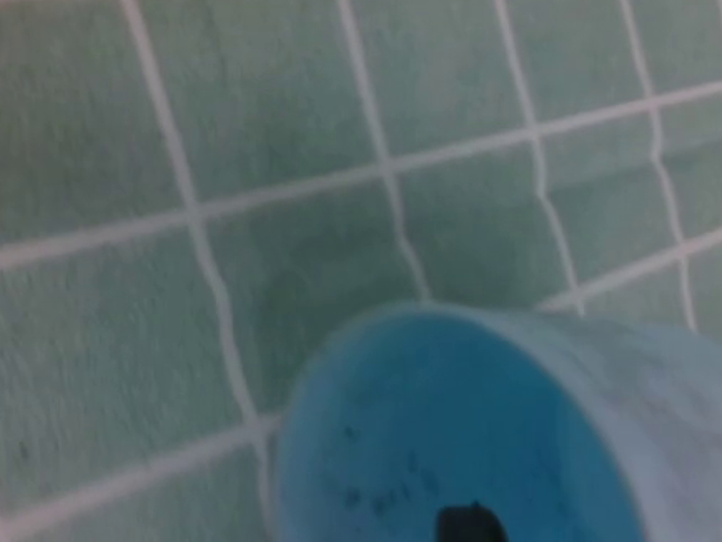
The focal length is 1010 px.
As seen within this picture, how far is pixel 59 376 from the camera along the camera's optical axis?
0.160 meters

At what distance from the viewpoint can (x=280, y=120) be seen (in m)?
0.192

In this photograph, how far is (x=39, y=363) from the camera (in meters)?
0.159

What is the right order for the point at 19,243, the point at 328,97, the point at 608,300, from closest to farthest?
1. the point at 19,243
2. the point at 328,97
3. the point at 608,300

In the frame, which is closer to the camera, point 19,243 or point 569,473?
point 19,243

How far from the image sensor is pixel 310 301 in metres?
0.193

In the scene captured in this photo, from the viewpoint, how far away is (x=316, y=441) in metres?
0.184

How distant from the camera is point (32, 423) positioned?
0.515 feet

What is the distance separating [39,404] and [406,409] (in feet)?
0.226

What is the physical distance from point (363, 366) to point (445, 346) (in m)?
0.018

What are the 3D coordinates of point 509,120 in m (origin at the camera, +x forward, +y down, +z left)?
(0.231, -0.034, -0.033)

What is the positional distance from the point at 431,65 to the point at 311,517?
98 mm

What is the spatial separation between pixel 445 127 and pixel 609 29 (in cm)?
6.3

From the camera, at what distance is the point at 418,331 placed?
192 millimetres

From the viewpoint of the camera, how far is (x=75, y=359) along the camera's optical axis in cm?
16.2

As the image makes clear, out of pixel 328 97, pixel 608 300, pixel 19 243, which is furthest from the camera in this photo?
pixel 608 300

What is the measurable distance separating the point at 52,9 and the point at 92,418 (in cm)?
6.6

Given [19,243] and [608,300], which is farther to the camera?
[608,300]

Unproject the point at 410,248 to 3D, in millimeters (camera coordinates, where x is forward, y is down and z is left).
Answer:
(210, -5, -10)

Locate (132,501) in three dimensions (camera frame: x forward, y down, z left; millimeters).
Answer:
(166, 39, 38)

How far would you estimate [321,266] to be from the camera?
7.68 inches

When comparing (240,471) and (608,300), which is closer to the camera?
(240,471)
